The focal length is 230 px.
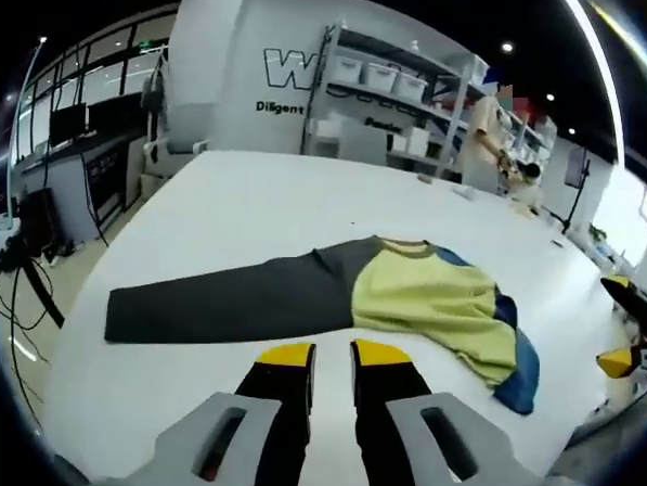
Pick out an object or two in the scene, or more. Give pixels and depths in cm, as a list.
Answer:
- white bench (257,207): 47.3 cm

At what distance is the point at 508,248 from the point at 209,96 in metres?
2.428

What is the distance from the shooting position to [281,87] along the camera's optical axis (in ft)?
6.611

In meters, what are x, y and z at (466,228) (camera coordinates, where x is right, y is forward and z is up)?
(0.431, 0.600, 0.043)

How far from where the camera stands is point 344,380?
20.2 cm

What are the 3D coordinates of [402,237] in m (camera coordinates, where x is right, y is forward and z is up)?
(0.170, 0.474, 0.013)

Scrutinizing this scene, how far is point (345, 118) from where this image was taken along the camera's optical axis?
6.623 feet

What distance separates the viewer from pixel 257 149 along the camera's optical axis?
234.4 cm

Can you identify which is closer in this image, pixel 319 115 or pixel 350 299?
pixel 350 299

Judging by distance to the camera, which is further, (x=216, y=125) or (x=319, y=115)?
(x=216, y=125)

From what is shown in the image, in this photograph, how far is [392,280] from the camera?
323 mm

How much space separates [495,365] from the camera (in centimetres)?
20.2

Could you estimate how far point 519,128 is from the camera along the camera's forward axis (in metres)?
2.205

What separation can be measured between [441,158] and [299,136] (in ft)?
5.300

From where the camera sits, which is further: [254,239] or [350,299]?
[254,239]

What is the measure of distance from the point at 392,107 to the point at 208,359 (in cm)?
296.2

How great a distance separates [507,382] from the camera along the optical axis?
0.557 ft

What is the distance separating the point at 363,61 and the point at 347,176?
217.5 centimetres
